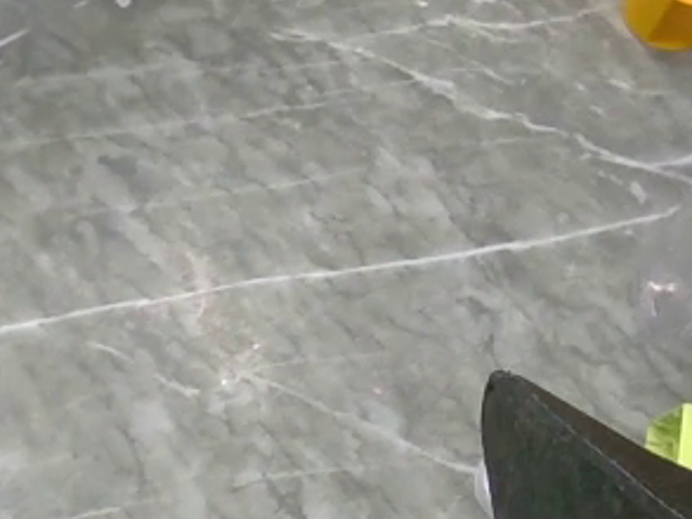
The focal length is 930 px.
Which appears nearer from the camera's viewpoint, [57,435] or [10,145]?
[57,435]

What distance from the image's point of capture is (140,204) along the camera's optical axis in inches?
14.41

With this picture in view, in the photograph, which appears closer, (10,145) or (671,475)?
(671,475)

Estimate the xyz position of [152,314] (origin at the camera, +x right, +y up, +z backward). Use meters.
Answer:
(-0.074, -0.021, -0.349)

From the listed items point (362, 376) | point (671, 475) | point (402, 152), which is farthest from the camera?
point (402, 152)

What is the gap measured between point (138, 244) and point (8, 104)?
0.085 m

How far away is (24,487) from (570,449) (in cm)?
26.0

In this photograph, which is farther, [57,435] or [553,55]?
[553,55]

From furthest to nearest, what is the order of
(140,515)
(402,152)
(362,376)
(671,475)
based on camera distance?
1. (402,152)
2. (362,376)
3. (140,515)
4. (671,475)

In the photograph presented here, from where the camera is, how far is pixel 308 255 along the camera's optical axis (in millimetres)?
364

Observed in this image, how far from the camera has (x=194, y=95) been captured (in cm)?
38.6

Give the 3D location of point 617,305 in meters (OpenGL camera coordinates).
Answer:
(0.103, -0.018, -0.369)

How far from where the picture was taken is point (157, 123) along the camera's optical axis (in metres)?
0.379

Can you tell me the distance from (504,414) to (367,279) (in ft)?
0.738

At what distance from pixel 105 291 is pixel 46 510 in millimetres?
85

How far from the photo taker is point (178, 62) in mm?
391

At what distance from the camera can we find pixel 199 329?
1.146 feet

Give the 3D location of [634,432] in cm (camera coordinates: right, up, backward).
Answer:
(10.5, -6.4, -35.1)

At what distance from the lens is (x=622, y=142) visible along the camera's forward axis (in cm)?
39.6

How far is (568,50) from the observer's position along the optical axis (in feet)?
1.346

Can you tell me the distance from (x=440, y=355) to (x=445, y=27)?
147 mm

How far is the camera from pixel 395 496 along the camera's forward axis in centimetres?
33.4

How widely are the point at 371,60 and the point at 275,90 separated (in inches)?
1.73
